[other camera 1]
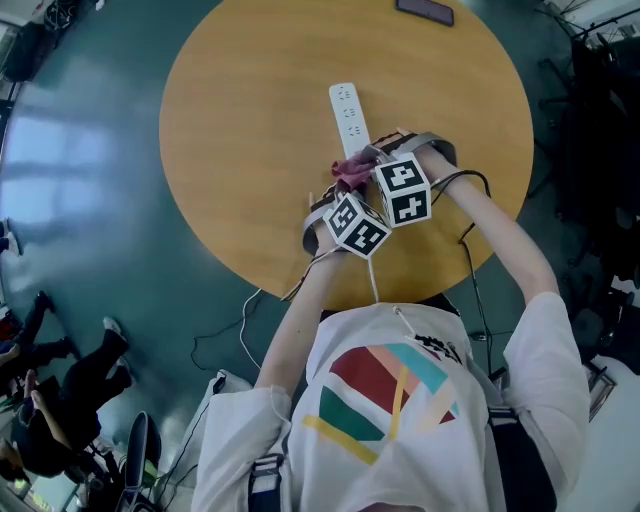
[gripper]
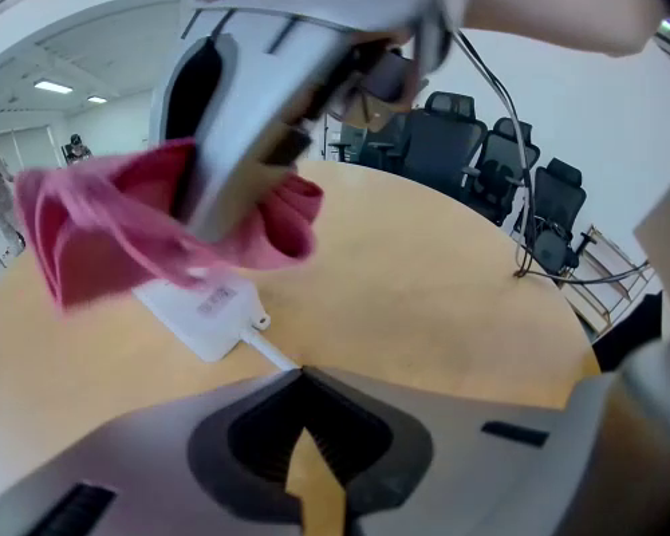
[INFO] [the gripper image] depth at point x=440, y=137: 1.5m
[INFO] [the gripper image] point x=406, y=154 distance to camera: 1.8m
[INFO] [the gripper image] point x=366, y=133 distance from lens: 2.1m
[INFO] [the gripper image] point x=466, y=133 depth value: 1.3m
